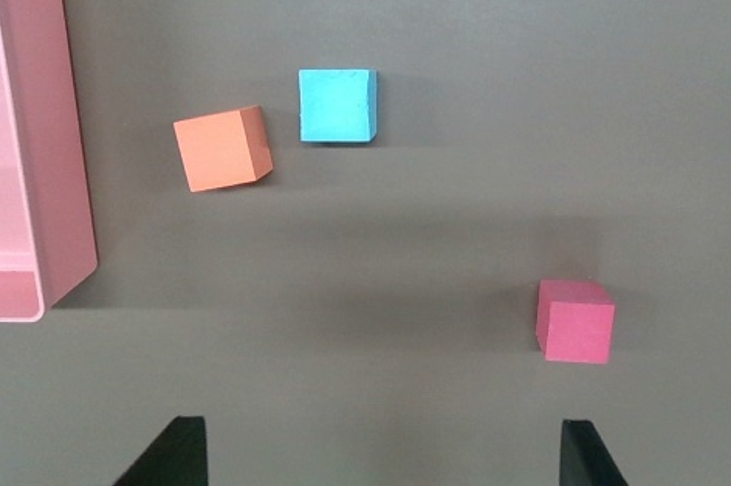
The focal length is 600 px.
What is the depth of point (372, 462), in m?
0.65
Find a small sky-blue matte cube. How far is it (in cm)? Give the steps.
Location: (338, 99)
Opposite edges: (338, 70), (338, 141)
Span in pixels = 141 - 70 = 71 px
True span: about 5.9 cm
Depth = focal length * true span / span in pixels = 600 * 5.9 / 71 = 49.9 cm
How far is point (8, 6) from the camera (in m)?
0.46
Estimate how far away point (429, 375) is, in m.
0.63
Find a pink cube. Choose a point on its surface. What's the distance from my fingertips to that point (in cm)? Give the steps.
Where the fingertips would meet: pixel (386, 433), depth: about 16.4 cm
Pink cube: pixel (576, 311), depth: about 54.4 cm
Ahead = object depth - fingertip depth = 54.4 - 16.4 = 38.0 cm
Right of the fingertips: about 14.8 cm
Down from the fingertips: about 3.3 cm
Straight-line distance = sqrt(ahead^2 + right^2 + down^2) = sqrt(38.0^2 + 14.8^2 + 3.3^2) = 40.9 cm
